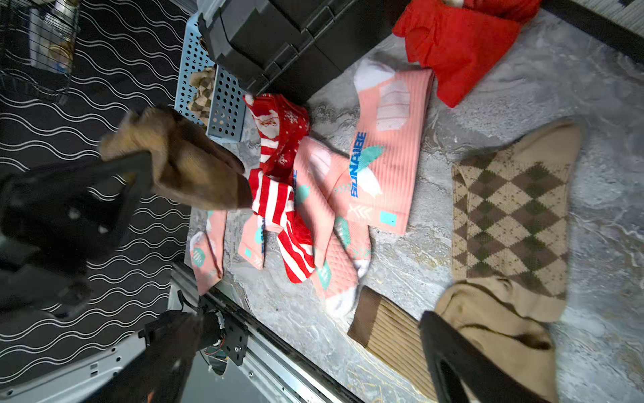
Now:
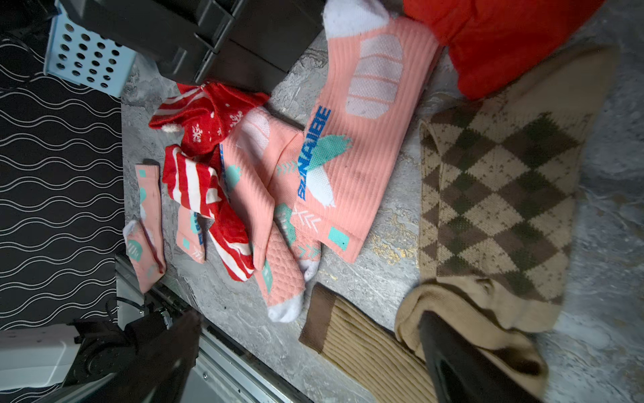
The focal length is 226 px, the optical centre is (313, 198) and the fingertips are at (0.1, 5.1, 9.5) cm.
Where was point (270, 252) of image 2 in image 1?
[330, 252]
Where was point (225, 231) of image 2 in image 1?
[297, 233]
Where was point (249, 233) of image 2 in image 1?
[313, 238]
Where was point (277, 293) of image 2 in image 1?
[335, 285]
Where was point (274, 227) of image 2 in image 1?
[333, 234]
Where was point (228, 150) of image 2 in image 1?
[301, 174]
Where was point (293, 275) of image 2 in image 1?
[349, 271]
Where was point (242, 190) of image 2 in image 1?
[310, 204]
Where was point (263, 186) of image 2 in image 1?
[326, 202]
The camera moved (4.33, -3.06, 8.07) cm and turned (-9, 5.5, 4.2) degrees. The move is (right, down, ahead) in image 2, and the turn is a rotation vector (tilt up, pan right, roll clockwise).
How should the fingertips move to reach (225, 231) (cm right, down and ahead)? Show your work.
Match in image 1: (297, 233)
Lens distortion: small
Without the rotation = (297, 233) rotated by (9, -5.5, -4.2) degrees = (277, 199)
Parallax in x = 277 - 225 = 52 px
Pixels from centre = 277 - 313 = -36 px
Depth = (focal length · move right - pixels from centre · move ahead) / parallax = (226 · 4.33 - (-36) · 8.07) / 52 = (978.58 - (-290.52)) / 52 = 1269.1 / 52 = 24.4 cm
Right of the camera ≈ -9.5 cm
Down from the camera ≈ 3.3 cm
From the fingertips = (right, down, depth) - fingertips = (-9.5, 3.3, 24.4) - (0.1, 5.1, 9.5) = (-9.6, -1.8, 14.9) cm
Between the fingers? no
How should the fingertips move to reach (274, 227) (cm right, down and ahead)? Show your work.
Match in image 1: (333, 234)
Lens distortion: small
Without the rotation = (333, 234) rotated by (9, -5.5, -4.2) degrees = (312, 197)
Parallax in x = 312 - 274 = 38 px
Pixels from centre = 312 - 313 = -1 px
Depth = (focal length · move right - pixels from centre · move ahead) / parallax = (226 · 4.33 - (-1) · 8.07) / 38 = (978.58 - (-8.07)) / 38 = 986.65 / 38 = 26.0 cm
Right of the camera ≈ -4.4 cm
Down from the camera ≈ 3.1 cm
From the fingertips = (right, down, depth) - fingertips = (-4.4, 3.1, 26.0) - (0.1, 5.1, 9.5) = (-4.5, -2.0, 16.5) cm
Between the fingers? no
